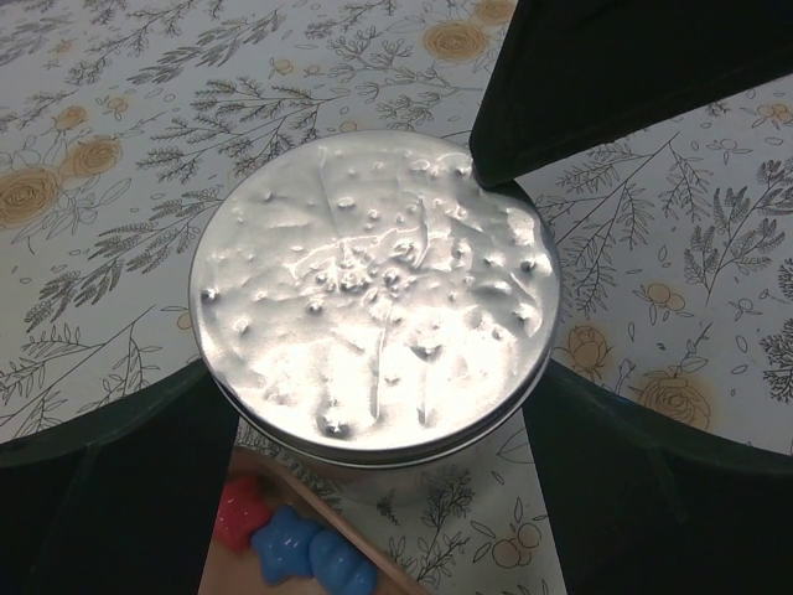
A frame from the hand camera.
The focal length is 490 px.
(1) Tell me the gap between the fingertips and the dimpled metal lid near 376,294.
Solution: 48 mm
